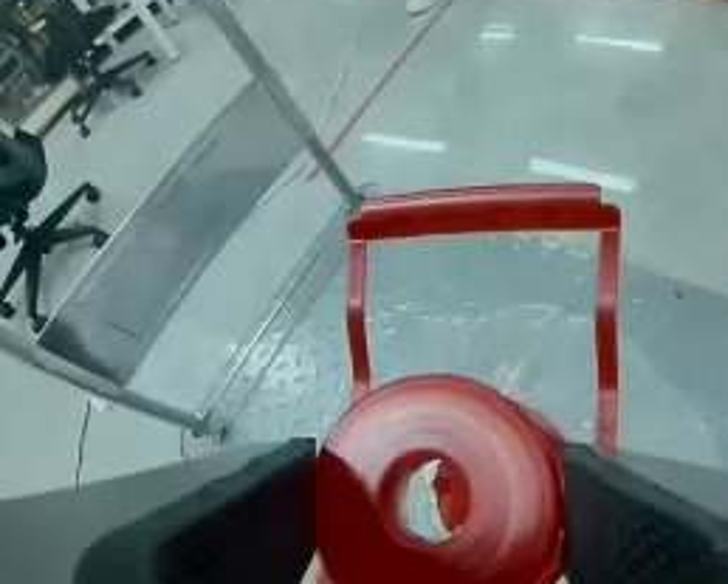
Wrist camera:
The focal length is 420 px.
Question: From the viewpoint of this shot, is the point at (162, 258) under 27 cm away? Write 1 for yes and 0 for no.
Answer: 0

Question: quick q: the point at (153, 201) under 23 cm from the cam? Write 1 for yes and 0 for no.
Answer: 0

Question: What's the distance from my viewpoint to the point at (108, 102)?
Answer: The depth is 212.5 cm.

Question: Report the depth value at the point at (585, 162).
Answer: It's about 82.4 cm away.

Question: What's the range from the camera to the point at (498, 125)?
Answer: The point at (498, 125) sits about 96.7 cm away.

Question: what is distance of the point at (455, 136) to the camera
Answer: Roughly 100.2 cm from the viewpoint.

Question: Looking at this photo, what's the depth of the point at (591, 91)?
Answer: The camera is 90.1 cm from the point at (591, 91).

Question: how far is it the point at (591, 91) to the point at (153, 201)
Answer: The distance is about 100.8 cm.

